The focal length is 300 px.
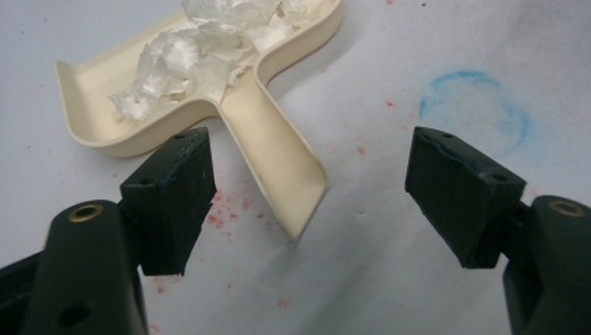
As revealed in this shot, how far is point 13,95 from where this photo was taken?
0.701 feet

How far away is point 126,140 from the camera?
0.153 metres

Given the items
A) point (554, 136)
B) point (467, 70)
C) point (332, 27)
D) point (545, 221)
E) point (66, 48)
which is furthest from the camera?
point (66, 48)

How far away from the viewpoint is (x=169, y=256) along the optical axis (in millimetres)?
79

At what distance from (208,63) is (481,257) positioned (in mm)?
165

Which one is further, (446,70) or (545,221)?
(446,70)

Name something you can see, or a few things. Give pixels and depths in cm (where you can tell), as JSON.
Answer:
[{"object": "blue ring stain", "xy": [481, 105]}, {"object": "cream dustpan", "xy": [279, 140], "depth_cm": 15.4}]

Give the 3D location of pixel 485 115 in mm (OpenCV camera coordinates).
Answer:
(87, -24, 138)

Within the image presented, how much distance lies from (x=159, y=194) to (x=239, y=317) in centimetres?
7.6

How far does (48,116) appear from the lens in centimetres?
19.7

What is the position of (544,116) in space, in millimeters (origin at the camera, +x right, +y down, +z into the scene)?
(109, -23, 132)

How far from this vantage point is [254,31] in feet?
0.603

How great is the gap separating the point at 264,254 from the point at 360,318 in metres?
0.047

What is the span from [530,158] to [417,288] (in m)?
0.073

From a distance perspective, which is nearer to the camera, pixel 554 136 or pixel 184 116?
pixel 554 136

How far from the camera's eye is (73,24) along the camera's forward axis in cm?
23.7

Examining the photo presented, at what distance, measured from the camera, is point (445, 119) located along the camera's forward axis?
141mm

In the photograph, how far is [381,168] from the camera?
0.138 m
